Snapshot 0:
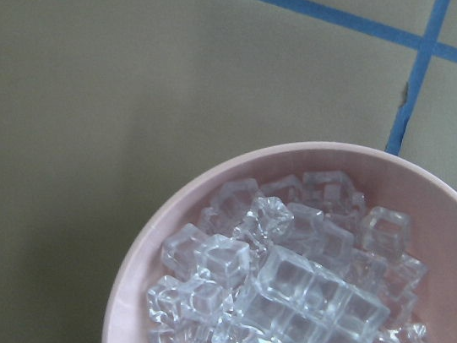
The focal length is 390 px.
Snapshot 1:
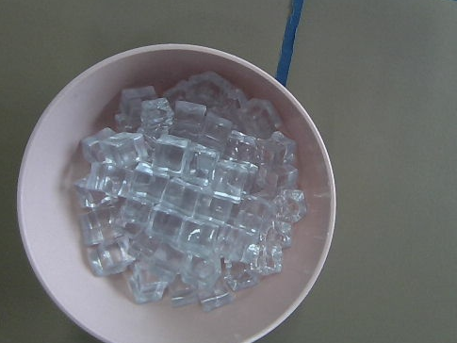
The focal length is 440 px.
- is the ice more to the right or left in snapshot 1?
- left
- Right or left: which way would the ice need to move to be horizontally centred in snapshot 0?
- left
